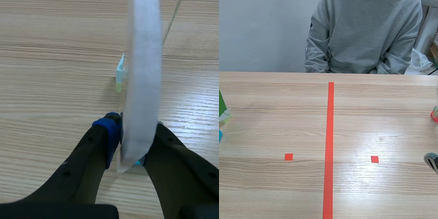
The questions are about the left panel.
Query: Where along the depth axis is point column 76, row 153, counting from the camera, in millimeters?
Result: 100
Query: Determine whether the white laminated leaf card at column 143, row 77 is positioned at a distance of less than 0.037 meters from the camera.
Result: No.
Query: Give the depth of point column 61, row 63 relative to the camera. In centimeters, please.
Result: 23
